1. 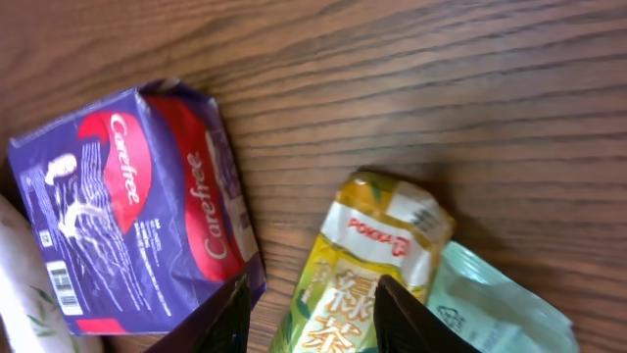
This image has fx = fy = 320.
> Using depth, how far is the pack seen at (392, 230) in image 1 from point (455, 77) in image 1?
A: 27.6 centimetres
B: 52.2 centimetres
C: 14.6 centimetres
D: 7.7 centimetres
D
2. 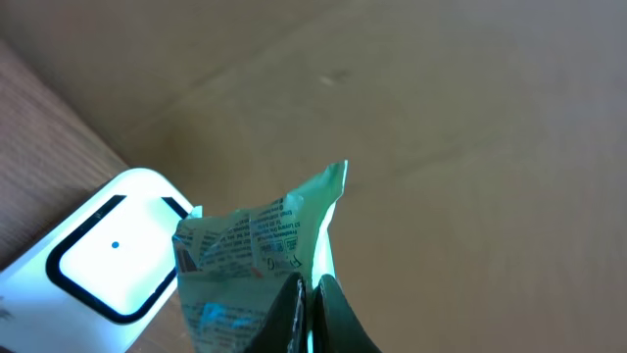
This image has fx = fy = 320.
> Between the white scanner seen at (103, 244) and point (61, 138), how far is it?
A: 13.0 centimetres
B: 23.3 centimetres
A
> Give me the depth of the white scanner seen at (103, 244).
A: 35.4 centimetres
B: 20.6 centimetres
B
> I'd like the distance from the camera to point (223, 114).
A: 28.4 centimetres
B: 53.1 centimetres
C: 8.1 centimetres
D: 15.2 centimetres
A
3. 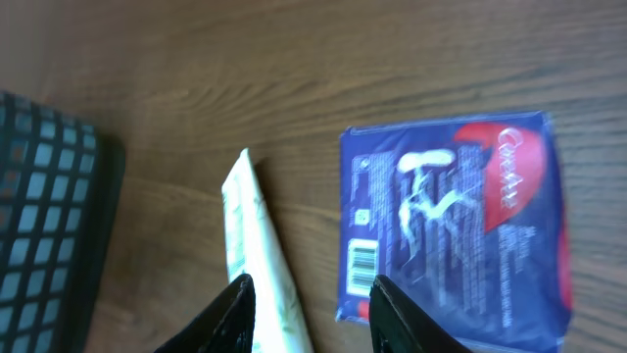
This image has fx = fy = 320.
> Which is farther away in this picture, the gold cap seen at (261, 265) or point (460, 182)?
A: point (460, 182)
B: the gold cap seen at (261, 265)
B
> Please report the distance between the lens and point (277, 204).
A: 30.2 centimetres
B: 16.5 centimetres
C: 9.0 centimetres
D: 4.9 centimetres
A
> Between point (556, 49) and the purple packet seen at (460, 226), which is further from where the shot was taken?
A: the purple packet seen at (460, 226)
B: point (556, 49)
B
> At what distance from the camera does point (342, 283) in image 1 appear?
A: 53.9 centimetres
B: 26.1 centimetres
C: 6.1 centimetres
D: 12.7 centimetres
D
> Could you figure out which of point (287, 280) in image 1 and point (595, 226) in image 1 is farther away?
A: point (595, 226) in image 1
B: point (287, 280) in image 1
B
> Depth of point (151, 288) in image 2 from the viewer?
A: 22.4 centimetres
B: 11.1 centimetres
A
